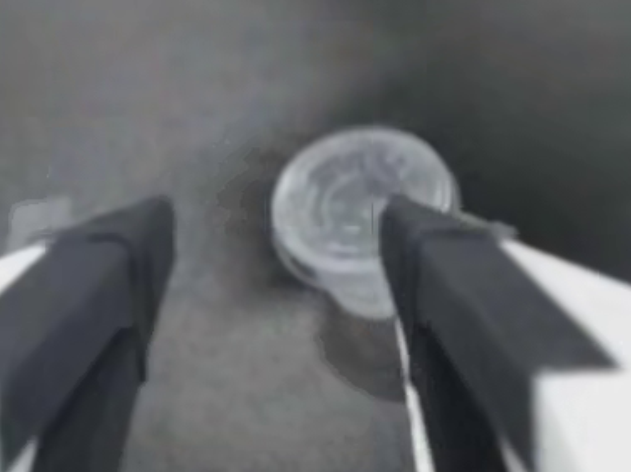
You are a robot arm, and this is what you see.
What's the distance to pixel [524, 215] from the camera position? 29.2 cm
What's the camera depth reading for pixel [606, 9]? 33.7 cm
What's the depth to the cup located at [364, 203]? 26.1 cm
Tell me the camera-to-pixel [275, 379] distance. 27.0 cm
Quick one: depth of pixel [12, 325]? 7.9 cm
